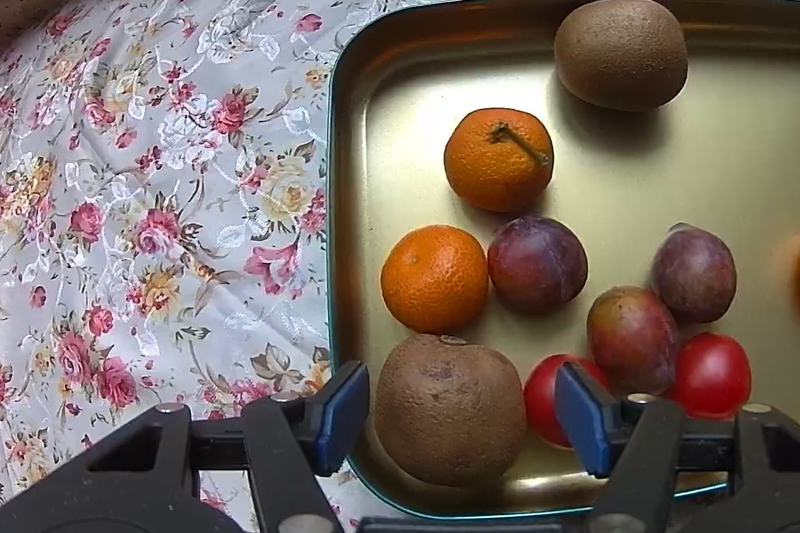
### Which is nearer to bumping into the top border of the picture: the orange near (500, 151) or the kiwi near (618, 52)?
the kiwi

### Scanning this image right to left, as in Arabic, would you reach the kiwi after or before the centre?
before

